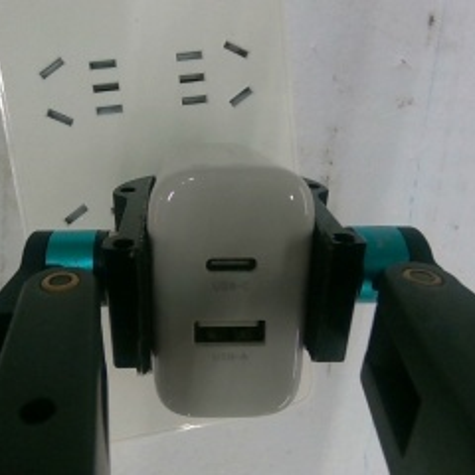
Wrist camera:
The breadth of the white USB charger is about 32 mm.
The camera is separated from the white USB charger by 91 mm.
